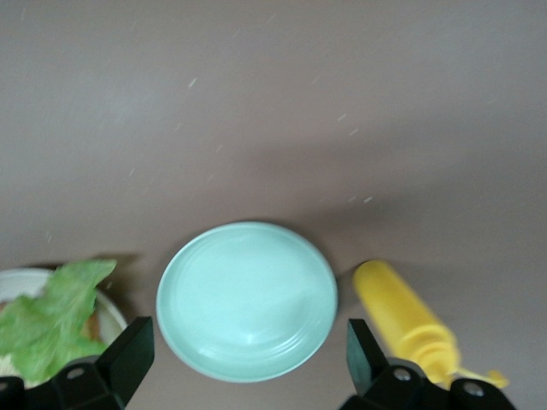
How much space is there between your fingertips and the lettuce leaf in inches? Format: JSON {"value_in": 11.9}
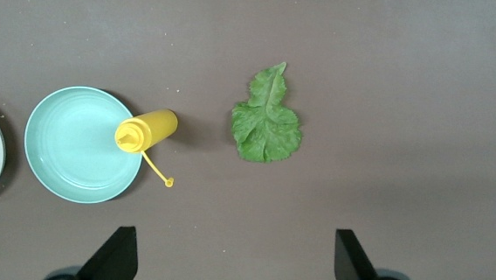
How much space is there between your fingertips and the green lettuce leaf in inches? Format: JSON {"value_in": 15.9}
